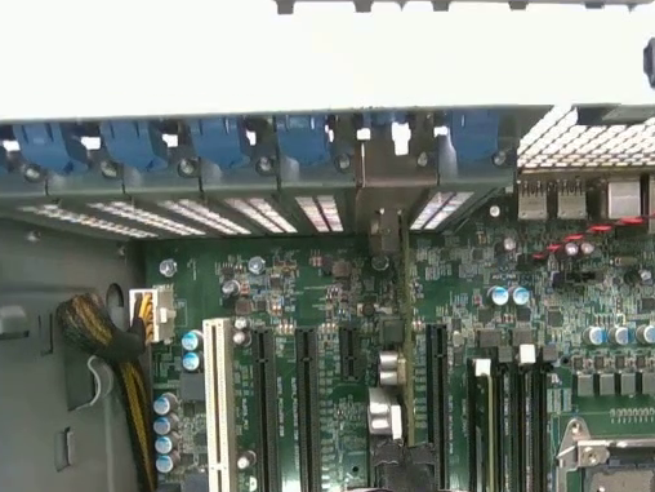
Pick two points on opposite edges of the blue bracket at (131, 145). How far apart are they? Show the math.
True span ≈ 1.4 cm
Edges: (105, 145), (166, 145)
Span in pixels = 166 - 105 = 61 px
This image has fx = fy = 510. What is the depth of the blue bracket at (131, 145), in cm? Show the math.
Distance from the camera = focal length * true span / span in pixels = 510 * 1.4 / 61 = 11.7 cm
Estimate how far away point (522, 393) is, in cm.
23.8
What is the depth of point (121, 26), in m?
0.089
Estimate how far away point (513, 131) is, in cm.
12.8
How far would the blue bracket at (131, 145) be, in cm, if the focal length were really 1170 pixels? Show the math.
Distance from the camera = focal length * true span / span in pixels = 1170 * 1.4 / 61 = 26.9 cm
